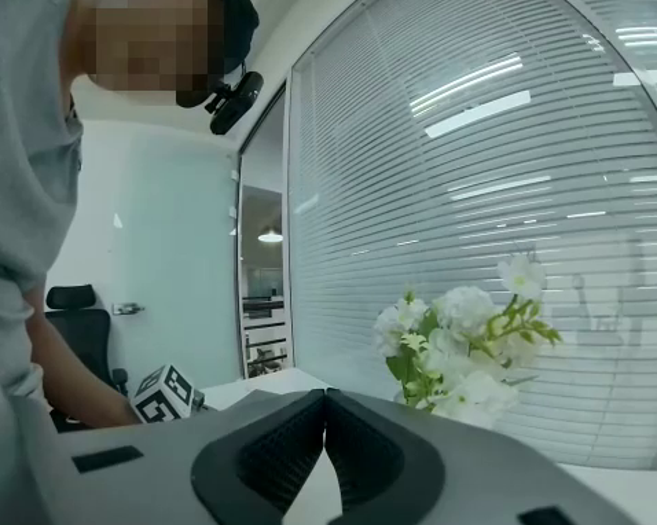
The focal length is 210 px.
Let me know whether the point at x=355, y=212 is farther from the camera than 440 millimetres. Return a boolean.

True

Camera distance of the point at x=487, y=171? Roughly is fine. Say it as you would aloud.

Three hundred twenty-nine millimetres.

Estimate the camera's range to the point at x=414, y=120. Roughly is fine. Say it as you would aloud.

Four hundred forty-eight millimetres.

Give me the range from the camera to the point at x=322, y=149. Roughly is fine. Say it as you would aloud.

Seven hundred twenty-five millimetres.

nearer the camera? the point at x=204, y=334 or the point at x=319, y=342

The point at x=319, y=342.

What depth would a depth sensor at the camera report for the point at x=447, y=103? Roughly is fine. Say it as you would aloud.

Three hundred eighty-one millimetres.

